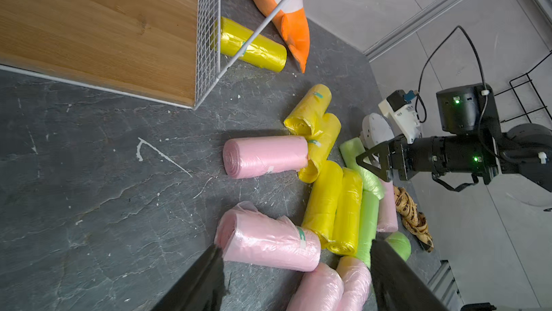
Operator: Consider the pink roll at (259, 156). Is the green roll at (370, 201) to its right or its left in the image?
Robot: Right.
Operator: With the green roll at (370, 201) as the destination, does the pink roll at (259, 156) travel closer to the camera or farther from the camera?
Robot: Farther.
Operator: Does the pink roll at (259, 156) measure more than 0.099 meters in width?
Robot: No.
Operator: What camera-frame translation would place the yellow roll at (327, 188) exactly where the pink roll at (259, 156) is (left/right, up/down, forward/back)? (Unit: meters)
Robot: Left: 0.099 meters, up: 0.058 meters, back: 0.075 meters.
